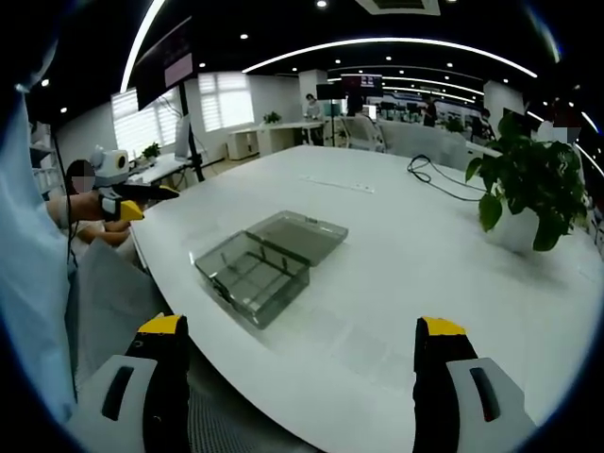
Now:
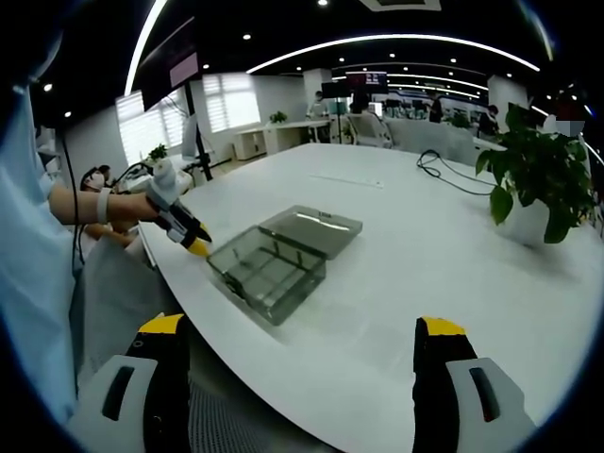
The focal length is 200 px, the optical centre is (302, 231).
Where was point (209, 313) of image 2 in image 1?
[198, 316]
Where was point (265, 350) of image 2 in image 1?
[250, 353]
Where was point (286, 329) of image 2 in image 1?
[271, 334]
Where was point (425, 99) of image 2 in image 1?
[419, 102]
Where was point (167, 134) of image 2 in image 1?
[161, 132]
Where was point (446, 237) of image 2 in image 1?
[433, 244]
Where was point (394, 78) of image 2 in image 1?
[389, 81]
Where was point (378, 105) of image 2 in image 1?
[373, 107]
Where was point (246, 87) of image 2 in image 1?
[242, 86]
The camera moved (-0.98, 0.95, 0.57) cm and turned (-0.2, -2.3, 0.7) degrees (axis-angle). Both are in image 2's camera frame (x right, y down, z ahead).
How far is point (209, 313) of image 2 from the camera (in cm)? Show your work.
Match in image 1: (198, 316)
Lens distortion: too large to triangulate
Depth by eye ≈ 26.1 cm
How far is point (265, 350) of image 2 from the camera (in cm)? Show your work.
Match in image 1: (250, 353)
Lens distortion: too large to triangulate
Depth by eye ≈ 20.9 cm
